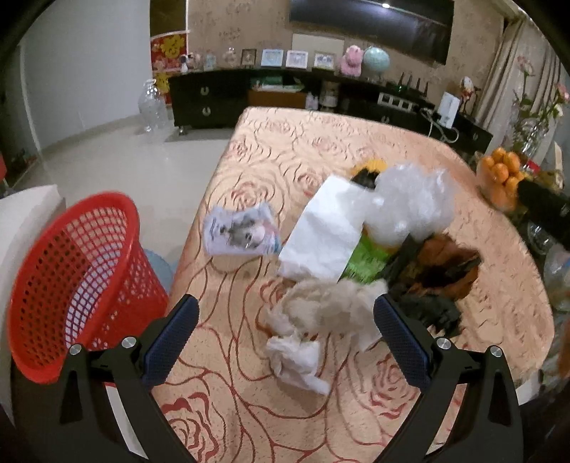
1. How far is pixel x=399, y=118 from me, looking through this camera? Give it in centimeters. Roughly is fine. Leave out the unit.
109
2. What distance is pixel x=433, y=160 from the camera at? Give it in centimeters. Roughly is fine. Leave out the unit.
44
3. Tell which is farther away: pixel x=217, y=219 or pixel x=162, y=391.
pixel x=217, y=219
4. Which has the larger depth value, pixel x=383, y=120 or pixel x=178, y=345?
pixel x=383, y=120
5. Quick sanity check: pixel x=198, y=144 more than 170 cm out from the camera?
No
